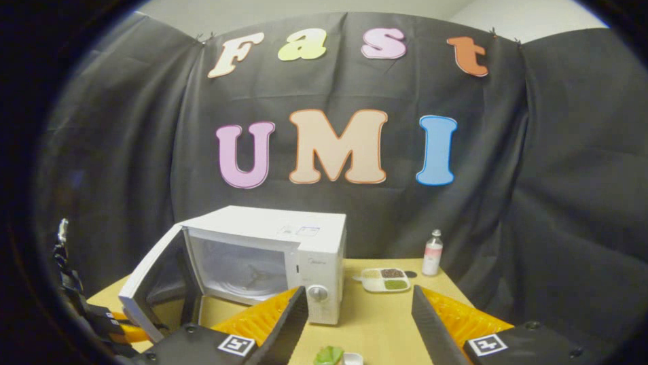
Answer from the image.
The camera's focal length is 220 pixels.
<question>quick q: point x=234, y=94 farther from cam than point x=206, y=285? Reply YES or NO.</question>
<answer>YES</answer>
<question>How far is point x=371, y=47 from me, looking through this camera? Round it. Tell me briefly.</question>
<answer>Depth: 73 cm.</answer>
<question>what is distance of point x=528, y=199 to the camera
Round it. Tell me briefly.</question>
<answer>Approximately 59 cm.</answer>
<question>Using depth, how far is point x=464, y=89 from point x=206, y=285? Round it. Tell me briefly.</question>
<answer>Somewhere around 122 cm.</answer>
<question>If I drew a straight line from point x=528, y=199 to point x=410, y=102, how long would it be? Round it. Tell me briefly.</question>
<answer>67 cm</answer>
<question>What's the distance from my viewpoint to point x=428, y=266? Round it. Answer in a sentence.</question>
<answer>Its depth is about 66 cm.</answer>
